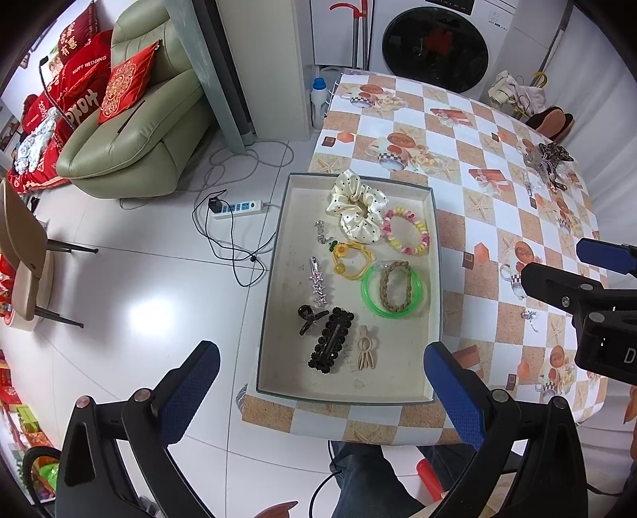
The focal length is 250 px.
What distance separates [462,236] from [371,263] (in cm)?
16.0

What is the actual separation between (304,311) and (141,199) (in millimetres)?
1311

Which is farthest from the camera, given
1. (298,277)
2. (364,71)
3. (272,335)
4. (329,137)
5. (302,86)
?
(302,86)

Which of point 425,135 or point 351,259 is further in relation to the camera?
point 425,135

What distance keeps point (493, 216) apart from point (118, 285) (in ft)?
4.75

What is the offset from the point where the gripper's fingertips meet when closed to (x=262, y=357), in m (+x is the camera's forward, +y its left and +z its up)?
(0.135, 0.067, -0.063)

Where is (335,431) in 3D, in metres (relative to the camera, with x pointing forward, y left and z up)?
(0.261, -0.017, -0.199)

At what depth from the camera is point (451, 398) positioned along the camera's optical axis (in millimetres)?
76

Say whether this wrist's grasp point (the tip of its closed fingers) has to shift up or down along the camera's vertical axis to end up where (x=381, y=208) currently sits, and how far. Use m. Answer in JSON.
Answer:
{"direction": "up", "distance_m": 0.118}

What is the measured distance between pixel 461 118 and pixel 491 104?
2.164 ft

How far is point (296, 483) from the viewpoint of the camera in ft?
2.23

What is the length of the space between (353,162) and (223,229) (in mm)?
757

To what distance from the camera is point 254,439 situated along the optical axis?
2.418 ft

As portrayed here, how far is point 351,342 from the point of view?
0.957 ft

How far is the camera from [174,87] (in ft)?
1.90

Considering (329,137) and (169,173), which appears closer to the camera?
(329,137)

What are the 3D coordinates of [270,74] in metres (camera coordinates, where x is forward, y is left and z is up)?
(0.721, 0.200, 0.779)

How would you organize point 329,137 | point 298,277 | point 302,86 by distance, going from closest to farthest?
point 298,277
point 329,137
point 302,86

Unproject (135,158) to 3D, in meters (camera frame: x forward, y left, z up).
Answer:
(0.608, 0.651, 0.399)

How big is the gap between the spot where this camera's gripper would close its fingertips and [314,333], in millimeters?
170

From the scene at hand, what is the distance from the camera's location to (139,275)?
3.056 feet

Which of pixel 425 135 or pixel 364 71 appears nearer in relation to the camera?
pixel 425 135

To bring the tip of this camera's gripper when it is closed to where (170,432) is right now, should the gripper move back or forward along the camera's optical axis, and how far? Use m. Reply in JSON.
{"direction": "back", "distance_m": 0.073}

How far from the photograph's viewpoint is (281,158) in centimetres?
106.8

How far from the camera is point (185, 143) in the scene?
791mm

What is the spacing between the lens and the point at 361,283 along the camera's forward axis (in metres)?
0.31

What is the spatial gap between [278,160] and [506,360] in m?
1.14
